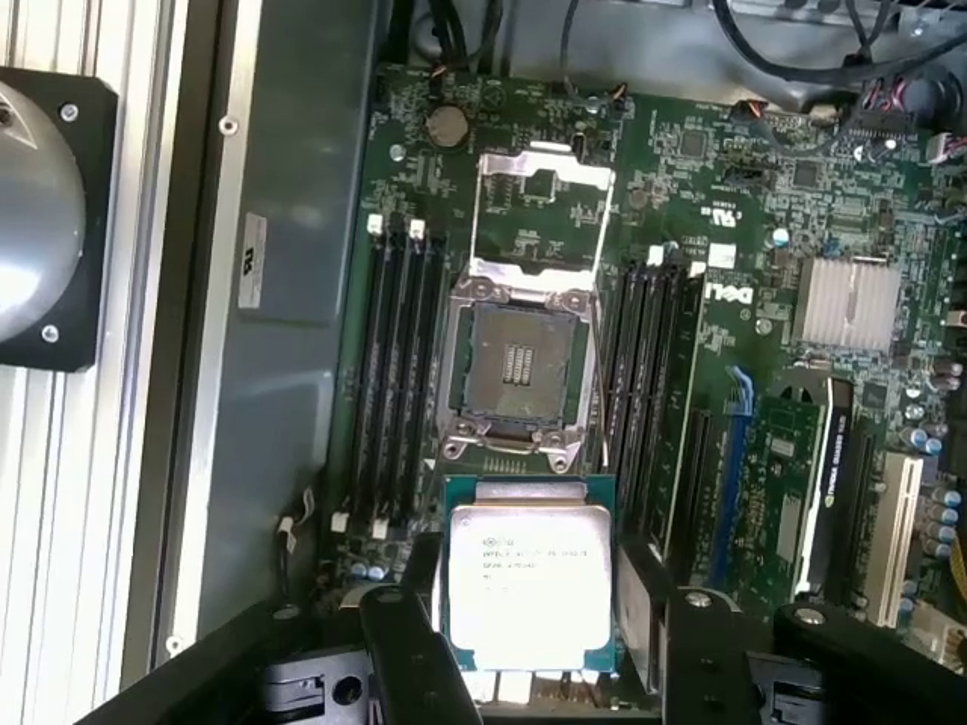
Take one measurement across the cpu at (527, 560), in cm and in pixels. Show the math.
Real size ≈ 5.0 cm
Edges: (526, 669), (529, 477)
Apparent size = √((529 − 526)² + (669 − 477)²) = 192 px
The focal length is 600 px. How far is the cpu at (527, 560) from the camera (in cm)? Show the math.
Distance from the camera = focal length × real size ÷ apparent size = 600 × 5.0 ÷ 192 = 15.6 cm
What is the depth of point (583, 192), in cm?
29.9
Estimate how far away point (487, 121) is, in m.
0.30
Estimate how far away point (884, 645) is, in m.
0.10
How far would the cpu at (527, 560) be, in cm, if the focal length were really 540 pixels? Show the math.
Distance from the camera = focal length × real size ÷ apparent size = 540 × 5.0 ÷ 192 = 14.1 cm
